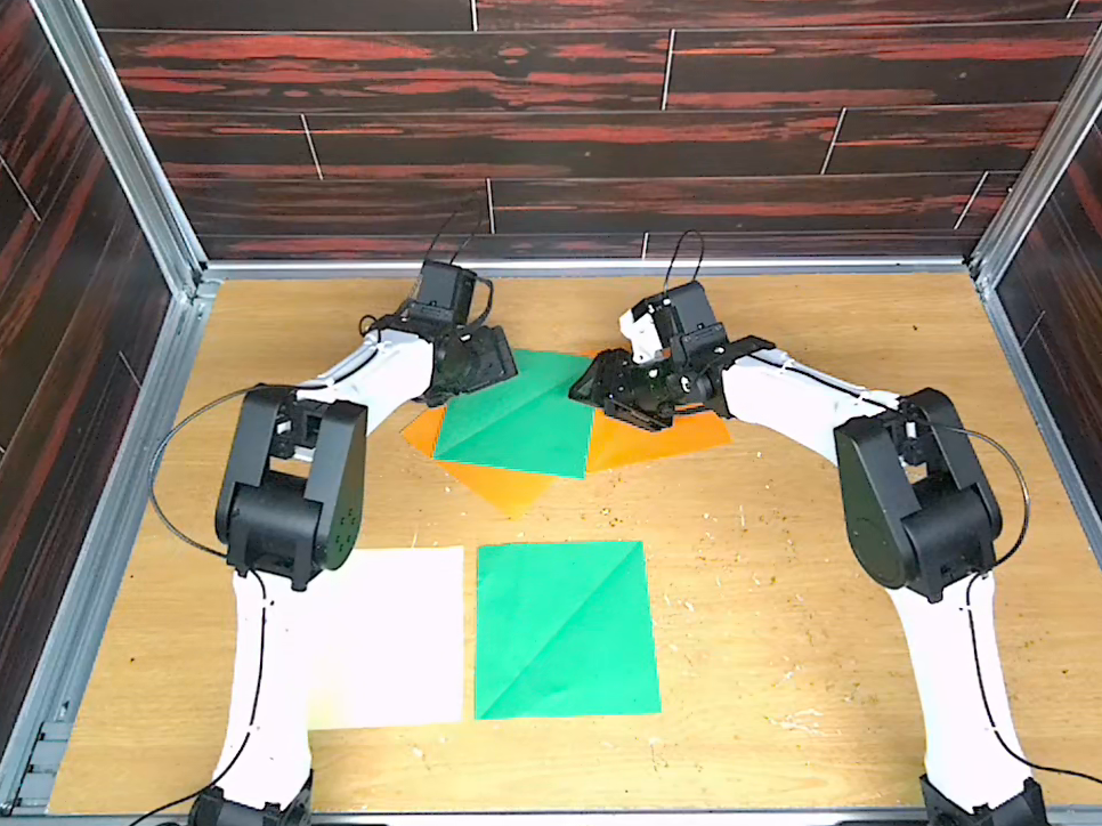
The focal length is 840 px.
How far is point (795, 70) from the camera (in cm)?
99.9
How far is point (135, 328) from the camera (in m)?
1.142
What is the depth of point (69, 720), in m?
0.848
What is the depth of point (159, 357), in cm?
118.9
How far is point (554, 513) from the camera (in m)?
0.987
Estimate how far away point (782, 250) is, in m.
1.266
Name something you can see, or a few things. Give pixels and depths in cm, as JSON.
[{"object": "aluminium left base rail", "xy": [26, 783], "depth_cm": 82.2}]
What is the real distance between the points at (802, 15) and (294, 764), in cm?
90.2
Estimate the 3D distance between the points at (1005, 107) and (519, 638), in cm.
87.7
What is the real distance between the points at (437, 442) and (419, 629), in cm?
23.5
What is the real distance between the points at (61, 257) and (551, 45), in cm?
61.3
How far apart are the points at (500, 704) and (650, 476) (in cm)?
31.7
